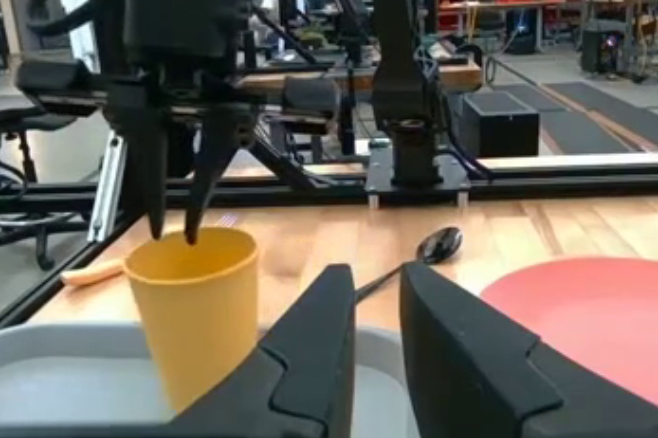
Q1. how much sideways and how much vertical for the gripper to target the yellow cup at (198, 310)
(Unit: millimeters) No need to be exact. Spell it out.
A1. left by eighty-five millimetres / down by one hundred thirty-two millimetres

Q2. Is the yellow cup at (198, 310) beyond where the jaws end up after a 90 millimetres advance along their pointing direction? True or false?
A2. true

